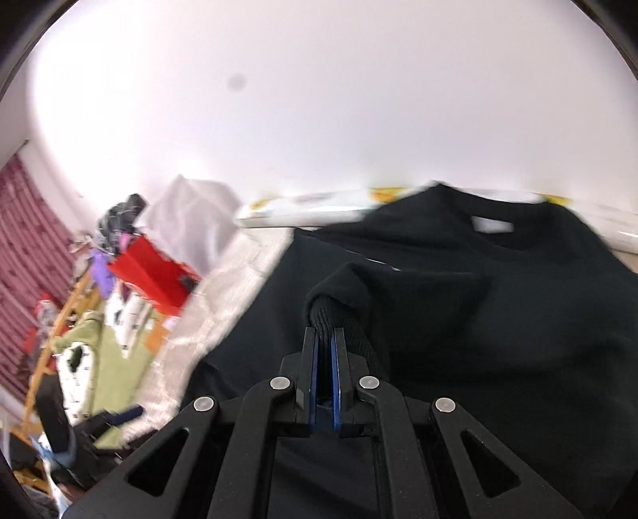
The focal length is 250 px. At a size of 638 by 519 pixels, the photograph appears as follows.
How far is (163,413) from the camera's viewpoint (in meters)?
0.235

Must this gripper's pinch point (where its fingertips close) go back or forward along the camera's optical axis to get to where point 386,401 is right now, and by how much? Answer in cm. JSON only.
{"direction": "back", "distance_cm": 6.3}

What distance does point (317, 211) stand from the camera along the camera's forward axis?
38.0 cm

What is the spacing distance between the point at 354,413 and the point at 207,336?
296mm

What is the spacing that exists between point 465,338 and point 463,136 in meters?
0.255

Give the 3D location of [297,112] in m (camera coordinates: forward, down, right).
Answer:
(0.328, -0.246, -0.041)

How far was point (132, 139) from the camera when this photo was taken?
50.2 centimetres

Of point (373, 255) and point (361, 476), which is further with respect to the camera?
point (373, 255)

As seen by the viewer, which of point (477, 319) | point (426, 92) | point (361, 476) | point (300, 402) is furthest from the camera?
point (426, 92)

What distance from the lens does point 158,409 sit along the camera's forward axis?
0.242 meters

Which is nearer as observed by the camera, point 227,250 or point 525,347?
point 525,347

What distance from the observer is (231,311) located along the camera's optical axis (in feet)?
1.050

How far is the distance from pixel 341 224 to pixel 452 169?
17.9 centimetres

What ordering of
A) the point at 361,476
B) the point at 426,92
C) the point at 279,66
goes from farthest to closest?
the point at 279,66
the point at 426,92
the point at 361,476

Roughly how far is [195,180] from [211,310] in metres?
0.303

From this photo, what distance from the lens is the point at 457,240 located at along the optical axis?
0.808 ft

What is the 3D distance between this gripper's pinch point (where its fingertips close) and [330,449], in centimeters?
10.5

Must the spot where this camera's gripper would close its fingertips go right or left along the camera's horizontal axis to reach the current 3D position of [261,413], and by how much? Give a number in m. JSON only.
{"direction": "left", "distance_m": 0.019}

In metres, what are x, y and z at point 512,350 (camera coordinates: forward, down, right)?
(0.145, 0.063, 0.150)

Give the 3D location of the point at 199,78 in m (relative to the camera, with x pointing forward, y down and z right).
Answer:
(0.317, -0.365, -0.237)

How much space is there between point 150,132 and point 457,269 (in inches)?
29.30

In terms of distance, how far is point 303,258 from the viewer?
0.301 m

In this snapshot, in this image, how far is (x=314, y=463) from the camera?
0.149 meters

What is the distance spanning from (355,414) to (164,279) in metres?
0.685

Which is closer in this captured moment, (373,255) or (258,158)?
(373,255)

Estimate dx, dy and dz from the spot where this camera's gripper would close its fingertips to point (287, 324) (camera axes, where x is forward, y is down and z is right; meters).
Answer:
(0.115, 0.019, -0.038)

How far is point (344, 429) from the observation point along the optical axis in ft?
0.206
